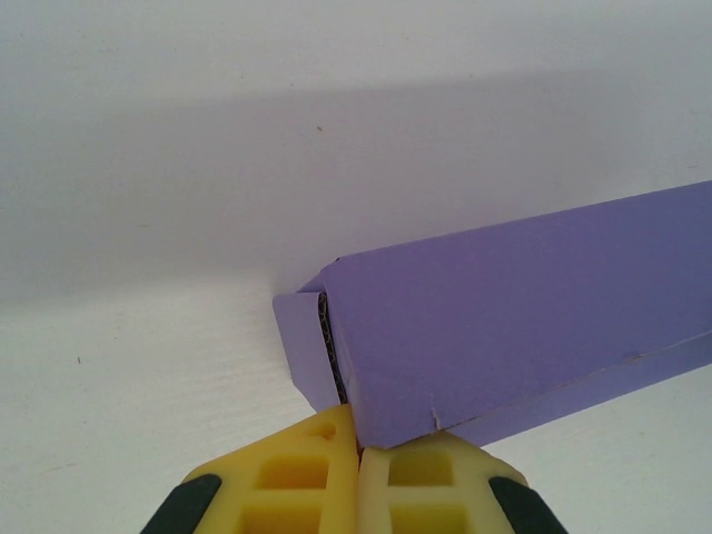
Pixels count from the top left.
d(the paper box located at [523, 310], the spot at [540, 464]) = 0.171 m.
d(the spot at [670, 106], the spot at [570, 442]) = 0.200 m.
d(the spot at [128, 361], the spot at [248, 83]) = 0.125 m.
d(the spot at [604, 190], the spot at [591, 412]) = 0.119 m.
camera depth of the paper box located at [523, 310] = 0.087 m.
